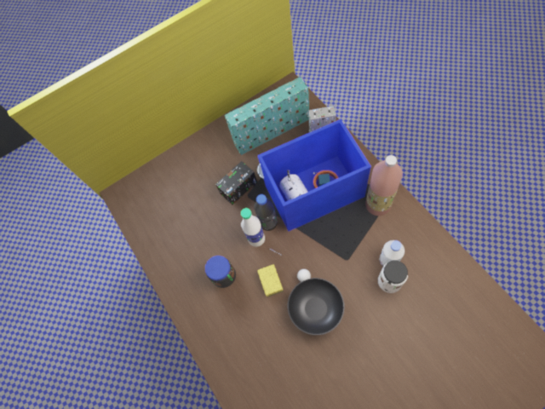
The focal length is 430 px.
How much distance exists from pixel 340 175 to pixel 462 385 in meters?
0.775

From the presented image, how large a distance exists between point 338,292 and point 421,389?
1.192 feet

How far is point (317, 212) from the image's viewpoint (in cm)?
146.7

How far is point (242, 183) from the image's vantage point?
1.517 m

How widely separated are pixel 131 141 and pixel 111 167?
0.427 feet

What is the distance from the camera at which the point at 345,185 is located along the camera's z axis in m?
1.368

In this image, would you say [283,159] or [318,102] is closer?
[283,159]

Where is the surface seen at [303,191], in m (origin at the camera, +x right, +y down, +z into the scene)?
(0.104, -0.044, 1.430)

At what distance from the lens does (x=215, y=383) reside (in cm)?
132.8

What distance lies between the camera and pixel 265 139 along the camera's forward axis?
1.648 m

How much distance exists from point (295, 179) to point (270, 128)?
0.256m

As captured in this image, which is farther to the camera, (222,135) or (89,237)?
(89,237)

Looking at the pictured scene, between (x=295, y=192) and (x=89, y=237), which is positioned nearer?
(x=295, y=192)

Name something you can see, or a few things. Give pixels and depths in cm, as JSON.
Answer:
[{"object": "bowl", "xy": [316, 306], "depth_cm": 138.7}, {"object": "box", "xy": [269, 116], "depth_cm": 154.0}, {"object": "bottle", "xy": [392, 252], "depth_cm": 131.0}]

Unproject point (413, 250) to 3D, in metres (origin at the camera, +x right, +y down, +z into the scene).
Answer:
(0.471, 0.152, 1.433)

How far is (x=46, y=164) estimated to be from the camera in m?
2.512

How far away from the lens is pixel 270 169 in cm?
147.6

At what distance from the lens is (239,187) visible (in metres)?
1.520
